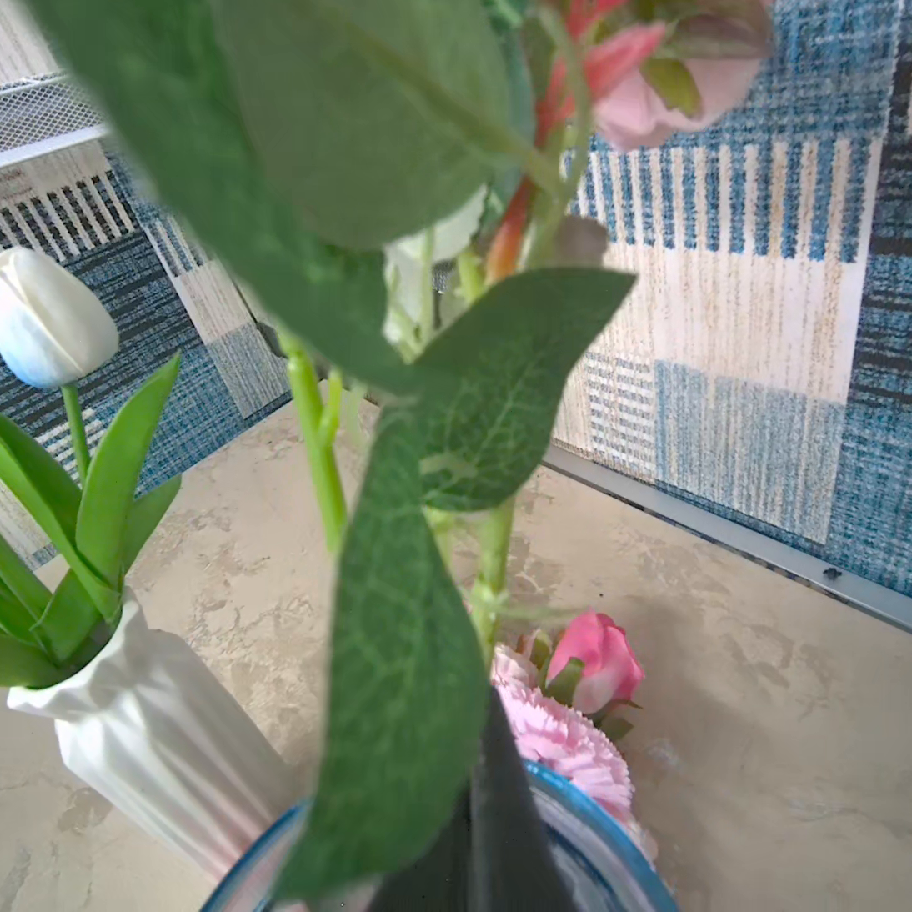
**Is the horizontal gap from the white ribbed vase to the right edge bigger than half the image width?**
Yes

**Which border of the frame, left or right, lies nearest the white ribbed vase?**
Left

